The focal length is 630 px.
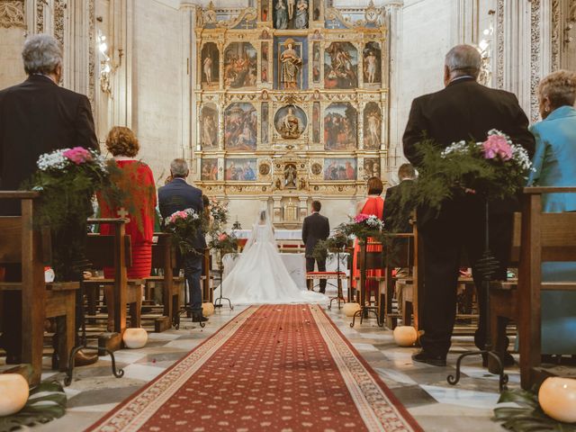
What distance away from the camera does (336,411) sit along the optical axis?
2826mm

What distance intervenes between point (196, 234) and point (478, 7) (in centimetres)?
1276

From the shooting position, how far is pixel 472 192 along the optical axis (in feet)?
11.9

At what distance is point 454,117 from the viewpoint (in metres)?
4.05

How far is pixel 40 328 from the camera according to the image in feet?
11.4

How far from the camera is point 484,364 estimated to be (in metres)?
4.13

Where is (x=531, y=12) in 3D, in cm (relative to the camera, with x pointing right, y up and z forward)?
(431, 361, 1118)

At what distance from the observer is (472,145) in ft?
11.4

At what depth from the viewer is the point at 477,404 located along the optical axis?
3.03m

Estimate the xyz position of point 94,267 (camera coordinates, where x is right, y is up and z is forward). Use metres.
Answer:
(-1.56, -0.42, 5.12)

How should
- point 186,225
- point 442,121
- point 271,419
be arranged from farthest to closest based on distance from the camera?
point 186,225 → point 442,121 → point 271,419

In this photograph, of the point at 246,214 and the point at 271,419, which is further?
the point at 246,214

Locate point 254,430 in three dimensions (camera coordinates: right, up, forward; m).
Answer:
(-0.13, -0.85, 2.50)

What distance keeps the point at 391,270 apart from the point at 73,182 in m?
3.87

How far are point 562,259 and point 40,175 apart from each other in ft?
9.33

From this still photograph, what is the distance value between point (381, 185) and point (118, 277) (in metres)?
3.81

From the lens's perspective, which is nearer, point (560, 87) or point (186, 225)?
point (560, 87)

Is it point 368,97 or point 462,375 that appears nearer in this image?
point 462,375

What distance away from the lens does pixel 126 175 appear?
388cm

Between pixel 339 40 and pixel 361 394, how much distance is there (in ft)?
55.9

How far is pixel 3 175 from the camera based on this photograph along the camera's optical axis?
4.14m

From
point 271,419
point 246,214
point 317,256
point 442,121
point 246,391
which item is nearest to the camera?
point 271,419

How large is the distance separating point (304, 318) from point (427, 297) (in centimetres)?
374
